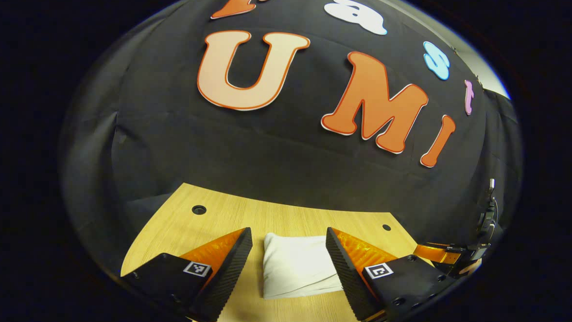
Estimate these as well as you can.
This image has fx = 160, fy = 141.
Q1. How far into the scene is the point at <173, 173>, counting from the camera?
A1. 46 centimetres

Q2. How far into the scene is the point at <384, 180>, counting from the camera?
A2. 45 centimetres

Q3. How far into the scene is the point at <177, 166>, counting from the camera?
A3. 45 centimetres

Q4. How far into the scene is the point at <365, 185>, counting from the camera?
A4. 46 centimetres

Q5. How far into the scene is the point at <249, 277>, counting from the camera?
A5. 25 centimetres

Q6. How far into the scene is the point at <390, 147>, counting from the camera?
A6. 37 centimetres

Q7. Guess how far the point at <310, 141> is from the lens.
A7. 38 centimetres

